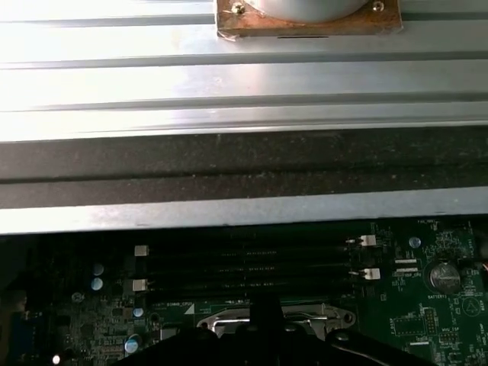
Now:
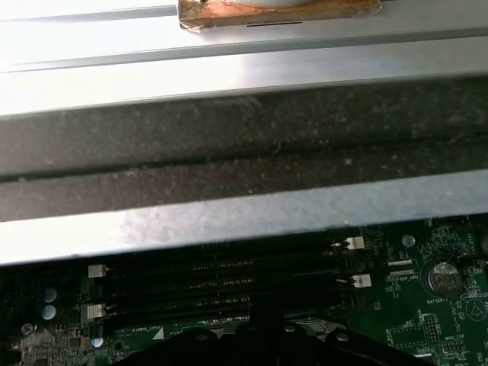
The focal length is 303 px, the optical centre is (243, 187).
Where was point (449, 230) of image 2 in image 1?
[452, 235]
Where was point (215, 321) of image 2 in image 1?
[240, 301]
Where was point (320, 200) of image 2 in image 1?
[375, 199]
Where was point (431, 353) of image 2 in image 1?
[429, 342]
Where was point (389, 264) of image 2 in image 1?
[396, 261]
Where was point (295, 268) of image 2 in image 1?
[313, 260]
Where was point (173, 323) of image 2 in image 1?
[203, 301]
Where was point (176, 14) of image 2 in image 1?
[214, 23]
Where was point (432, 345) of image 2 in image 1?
[430, 335]
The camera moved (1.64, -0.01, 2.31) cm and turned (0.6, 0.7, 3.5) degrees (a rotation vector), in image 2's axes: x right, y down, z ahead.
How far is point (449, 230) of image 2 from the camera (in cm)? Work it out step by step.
In image 1: (452, 235)
Lens distortion: small
With the camera's turn undone = (452, 235) rotated by (-0.6, -0.7, -3.5) degrees = (449, 225)
Disparity in y = 225 - 230 = -5 px, too small to triangulate
Depth by eye: about 18.8 cm
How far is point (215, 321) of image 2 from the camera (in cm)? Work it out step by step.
In image 1: (240, 301)
Lens distortion: small
With the camera's turn undone = (240, 301) rotated by (-0.6, -0.7, -3.5) degrees = (243, 305)
Disparity in x = 243 - 215 = 28 px
Pixels from centre = 243 - 243 = 0 px
Depth = (focal length * move right - pixels from centre * move ahead) / disparity = (303 * 1.64 - 0 * 2.31) / 28 = (496.92 - 0) / 28 = 496.92 / 28 = 17.7 cm
